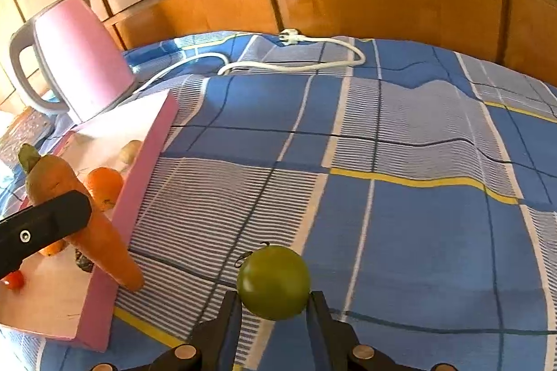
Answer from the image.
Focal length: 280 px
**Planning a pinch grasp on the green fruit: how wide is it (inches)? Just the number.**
1.3

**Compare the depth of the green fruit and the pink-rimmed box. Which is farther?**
pink-rimmed box

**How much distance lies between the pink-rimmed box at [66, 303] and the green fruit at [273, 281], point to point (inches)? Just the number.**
7.3

